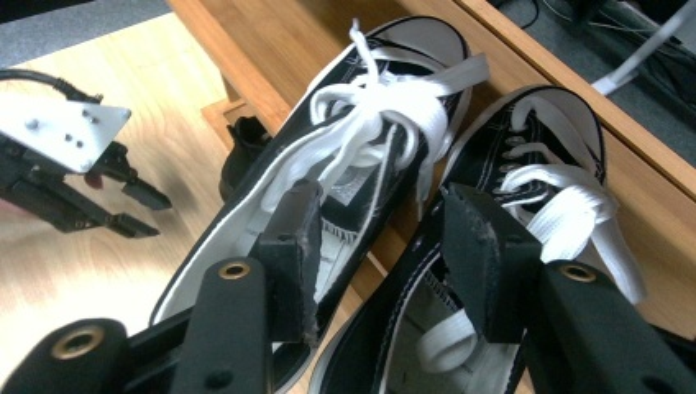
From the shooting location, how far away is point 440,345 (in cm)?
14.5

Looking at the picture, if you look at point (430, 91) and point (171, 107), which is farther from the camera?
point (171, 107)

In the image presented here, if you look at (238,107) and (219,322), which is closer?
(219,322)

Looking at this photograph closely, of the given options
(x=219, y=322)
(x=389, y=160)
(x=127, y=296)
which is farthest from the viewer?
(x=127, y=296)

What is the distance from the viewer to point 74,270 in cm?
35.7

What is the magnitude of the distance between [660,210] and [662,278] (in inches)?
1.85

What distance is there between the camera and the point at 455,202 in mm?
95

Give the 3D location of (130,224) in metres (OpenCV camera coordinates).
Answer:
(-0.187, 0.024, 0.307)

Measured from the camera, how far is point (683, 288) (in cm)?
21.1

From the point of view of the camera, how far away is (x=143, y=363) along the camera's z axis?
62 millimetres

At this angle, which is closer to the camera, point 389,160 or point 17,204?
point 389,160

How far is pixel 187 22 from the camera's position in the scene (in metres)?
0.262

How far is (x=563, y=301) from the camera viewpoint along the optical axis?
6.1 centimetres

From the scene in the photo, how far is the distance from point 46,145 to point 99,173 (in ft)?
0.322

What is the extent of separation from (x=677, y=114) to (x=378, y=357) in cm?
196.4

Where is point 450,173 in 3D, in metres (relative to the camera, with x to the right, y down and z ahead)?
(0.057, -0.013, 0.197)

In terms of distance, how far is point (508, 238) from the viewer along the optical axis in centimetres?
7.3

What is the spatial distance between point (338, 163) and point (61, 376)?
4.26 inches

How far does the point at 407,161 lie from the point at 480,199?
0.180 ft

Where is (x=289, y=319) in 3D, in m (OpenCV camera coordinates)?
(-0.012, 0.026, 0.076)

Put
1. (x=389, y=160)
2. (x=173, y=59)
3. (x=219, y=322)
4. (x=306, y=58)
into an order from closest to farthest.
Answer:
(x=219, y=322) < (x=389, y=160) < (x=306, y=58) < (x=173, y=59)

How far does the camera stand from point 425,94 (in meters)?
0.138

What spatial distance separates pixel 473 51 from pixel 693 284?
21.2 centimetres
